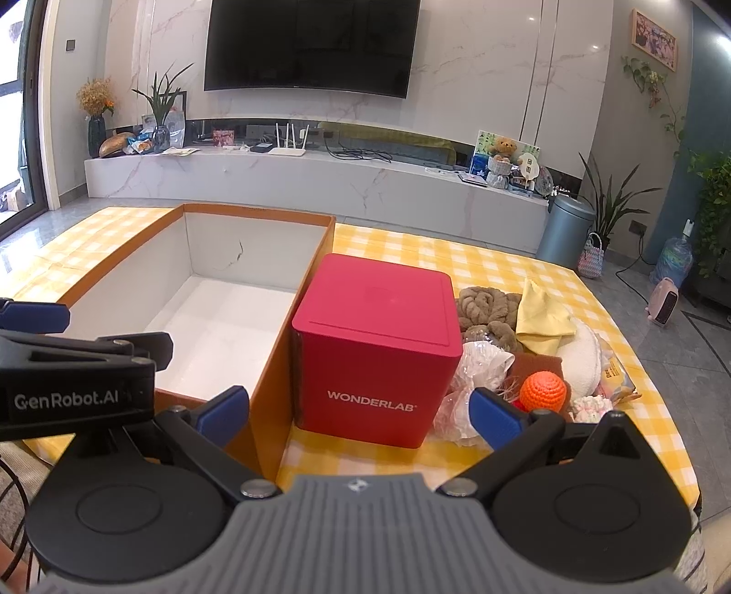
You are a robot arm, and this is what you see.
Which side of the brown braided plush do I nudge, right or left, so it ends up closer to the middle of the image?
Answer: right
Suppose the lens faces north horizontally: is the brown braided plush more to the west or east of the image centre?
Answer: east
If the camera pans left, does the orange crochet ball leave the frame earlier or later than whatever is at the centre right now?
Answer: earlier
